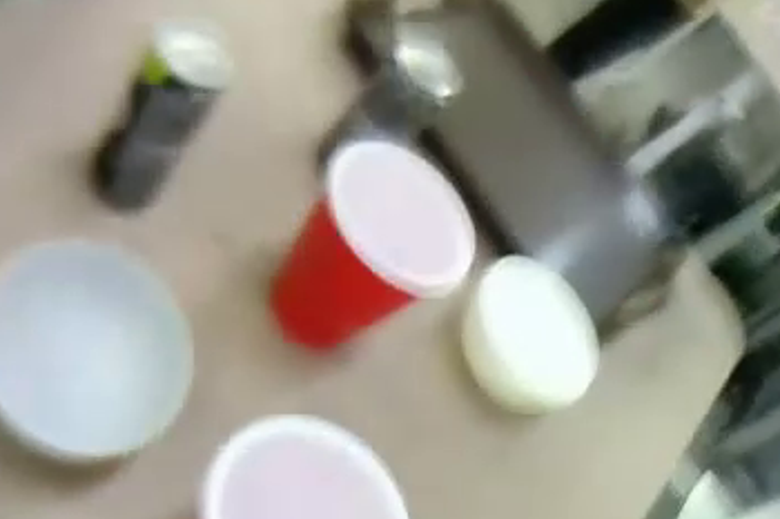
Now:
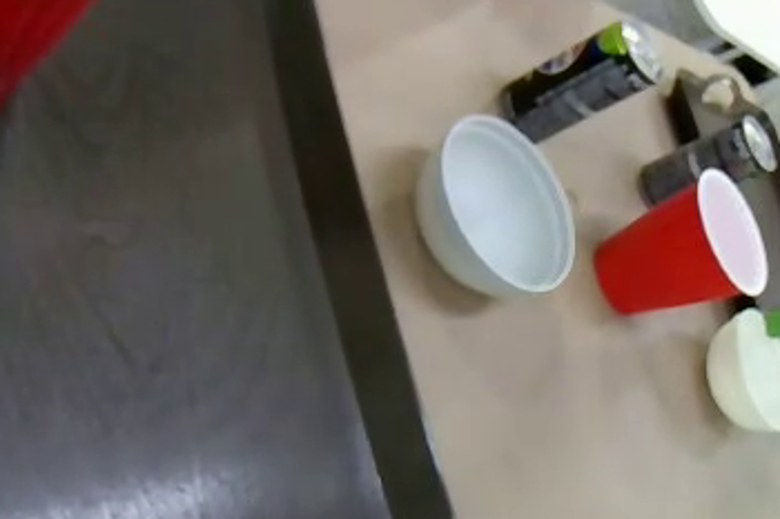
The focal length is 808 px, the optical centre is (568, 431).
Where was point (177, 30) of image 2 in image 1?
out of view
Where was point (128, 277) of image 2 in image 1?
out of view
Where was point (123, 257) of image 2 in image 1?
out of view
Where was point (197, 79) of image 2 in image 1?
out of view
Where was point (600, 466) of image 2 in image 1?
out of view
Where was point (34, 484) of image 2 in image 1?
out of view
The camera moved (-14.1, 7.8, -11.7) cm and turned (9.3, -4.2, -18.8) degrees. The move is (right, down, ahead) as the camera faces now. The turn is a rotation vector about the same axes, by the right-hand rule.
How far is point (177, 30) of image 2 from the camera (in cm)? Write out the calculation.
Same point in image 1: out of view, so can't triangulate
Estimated depth ≈ 33.6 cm
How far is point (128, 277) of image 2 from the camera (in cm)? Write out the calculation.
Same point in image 1: out of view, so can't triangulate
Estimated depth ≈ 30.1 cm
